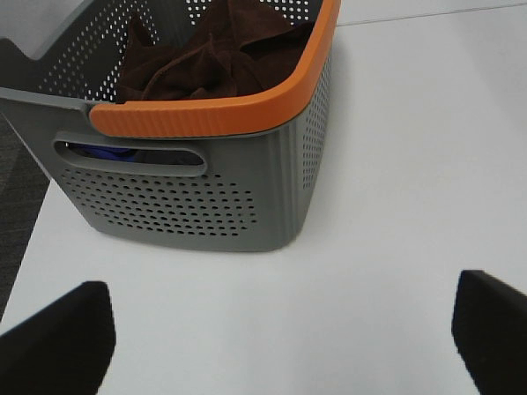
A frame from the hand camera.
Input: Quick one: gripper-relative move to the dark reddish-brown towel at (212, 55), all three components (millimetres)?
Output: Travel 62 millimetres to the left, 46 millimetres up and 355 millimetres forward.
